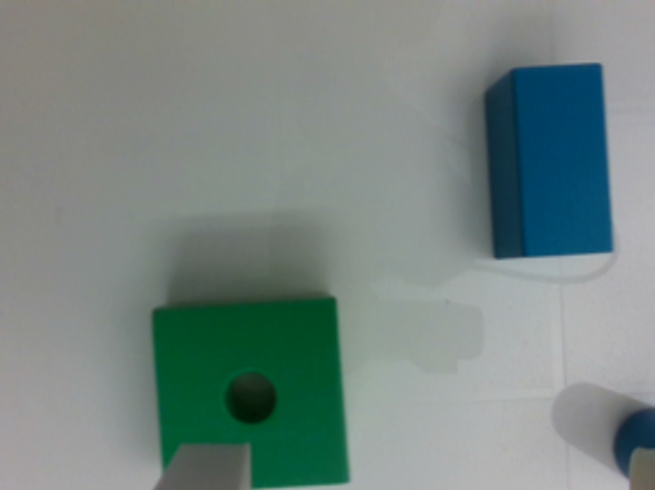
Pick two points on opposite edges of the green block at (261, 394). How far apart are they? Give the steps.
Physical size ≈ 5.8 cm
Edge pixels: (158, 402), (339, 389)
Size in pixels = √((339 - 158)² + (402 - 389)²) = 181 px
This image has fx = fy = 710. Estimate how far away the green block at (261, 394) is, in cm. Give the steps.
Distance from the camera = focal length · physical size / size in pixels = 710 · 5.8 / 181 = 22.8 cm
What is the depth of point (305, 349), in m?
0.226
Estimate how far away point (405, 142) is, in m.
0.253
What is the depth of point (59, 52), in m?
0.252
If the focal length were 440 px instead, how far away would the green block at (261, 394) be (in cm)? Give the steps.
Distance from the camera = focal length · physical size / size in pixels = 440 · 5.8 / 181 = 14.1 cm
